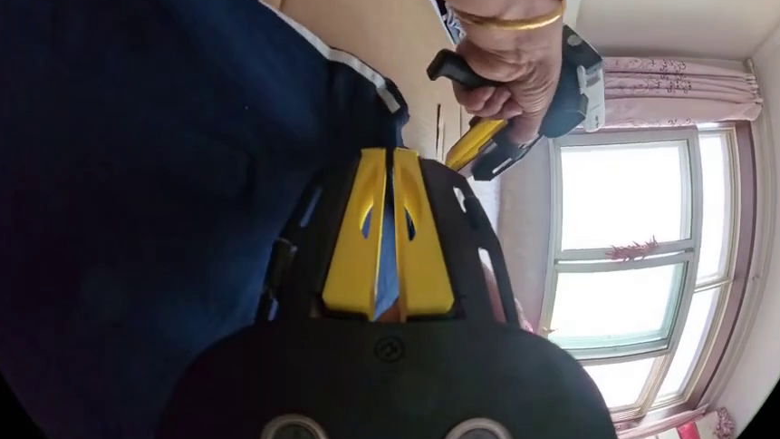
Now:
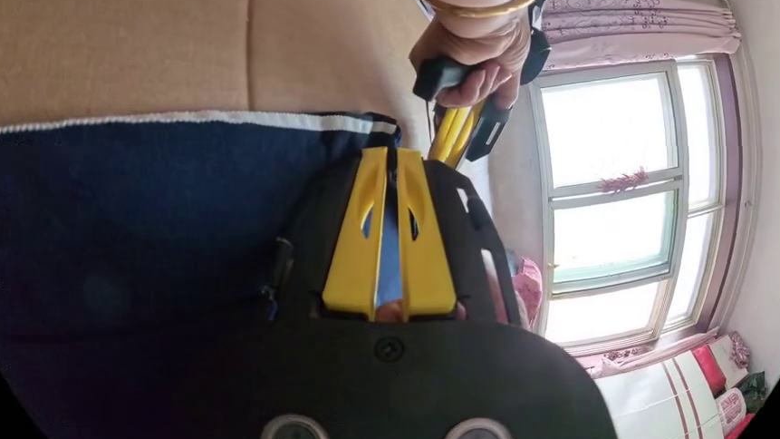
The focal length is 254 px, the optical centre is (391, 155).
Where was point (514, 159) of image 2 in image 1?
[523, 215]
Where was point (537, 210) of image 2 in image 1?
[541, 271]
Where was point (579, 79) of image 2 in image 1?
[600, 142]
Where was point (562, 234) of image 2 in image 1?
[563, 299]
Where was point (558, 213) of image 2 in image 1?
[562, 277]
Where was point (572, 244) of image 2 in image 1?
[573, 310]
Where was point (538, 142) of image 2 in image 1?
[551, 201]
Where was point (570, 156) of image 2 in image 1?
[582, 220]
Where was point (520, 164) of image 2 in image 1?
[530, 221]
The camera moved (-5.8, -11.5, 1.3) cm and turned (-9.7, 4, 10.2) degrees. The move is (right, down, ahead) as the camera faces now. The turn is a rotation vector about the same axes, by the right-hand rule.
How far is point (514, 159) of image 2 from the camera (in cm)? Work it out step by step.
In image 1: (523, 215)
Lens distortion: too large to triangulate
Estimated depth ≈ 351.2 cm
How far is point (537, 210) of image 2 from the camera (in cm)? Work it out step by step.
In image 1: (541, 271)
Lens distortion: too large to triangulate
Estimated depth ≈ 347.1 cm
